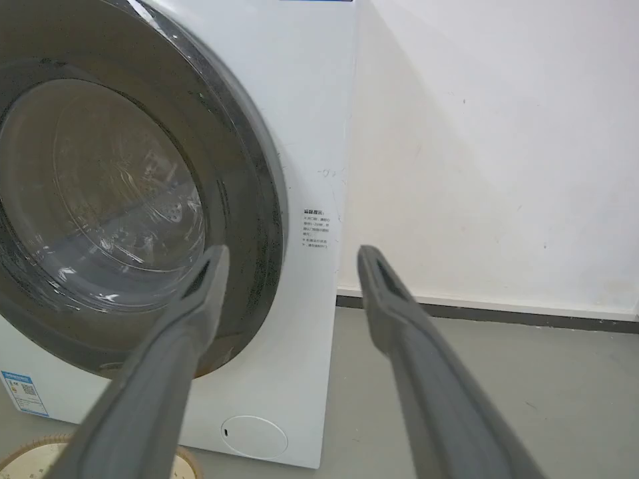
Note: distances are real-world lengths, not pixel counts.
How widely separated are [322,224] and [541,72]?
711 mm

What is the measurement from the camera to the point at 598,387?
2.629 ft

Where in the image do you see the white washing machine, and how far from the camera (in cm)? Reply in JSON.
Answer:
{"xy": [315, 120], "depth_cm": 32.7}

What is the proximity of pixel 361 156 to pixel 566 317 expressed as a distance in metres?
0.751

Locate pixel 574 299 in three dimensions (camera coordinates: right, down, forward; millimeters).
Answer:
(710, 167, 967)

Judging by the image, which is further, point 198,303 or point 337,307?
point 337,307

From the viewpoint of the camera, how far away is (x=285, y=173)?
350mm

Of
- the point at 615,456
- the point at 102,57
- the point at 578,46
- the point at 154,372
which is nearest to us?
the point at 154,372

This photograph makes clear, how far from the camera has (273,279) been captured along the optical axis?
1.131ft

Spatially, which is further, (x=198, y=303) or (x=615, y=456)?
(x=615, y=456)

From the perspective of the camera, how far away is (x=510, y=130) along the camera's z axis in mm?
805

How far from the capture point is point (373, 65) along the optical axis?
2.521 feet

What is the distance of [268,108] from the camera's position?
32.8cm

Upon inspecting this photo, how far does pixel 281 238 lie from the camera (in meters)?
0.328

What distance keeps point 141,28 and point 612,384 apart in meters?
1.137

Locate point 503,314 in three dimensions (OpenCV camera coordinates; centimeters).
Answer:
(53.0, 21.7, 99.7)

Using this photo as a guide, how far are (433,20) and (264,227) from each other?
0.683 meters

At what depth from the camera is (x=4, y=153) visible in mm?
372
